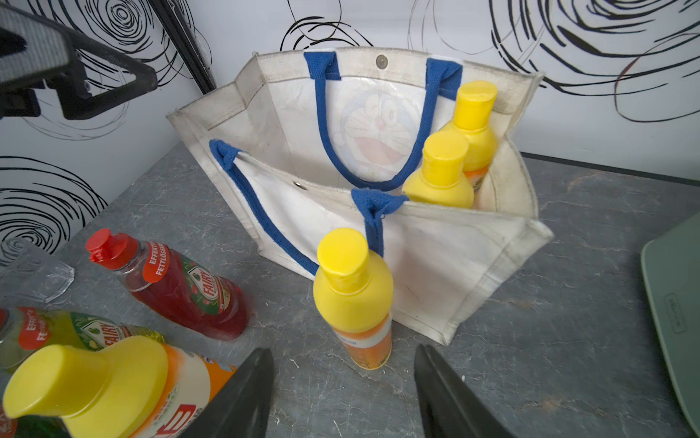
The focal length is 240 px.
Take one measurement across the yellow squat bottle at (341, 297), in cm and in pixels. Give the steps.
True size ≈ 5.0 cm
Edge pixels: (314, 297), (392, 299)
Size in the image = √((392 - 314)² + (299 - 297)²) = 78 px
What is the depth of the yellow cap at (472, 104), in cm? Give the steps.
True size ≈ 2.7 cm
Edge pixels: (456, 100), (491, 109)
Size in the image = √((491 - 456)² + (109 - 100)²) = 36 px
Depth = focal length · true size / size in the image = 240 · 2.7 / 36 = 18.0 cm
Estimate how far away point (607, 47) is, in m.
0.341
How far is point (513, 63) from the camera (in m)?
0.402
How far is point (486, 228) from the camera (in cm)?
14.3
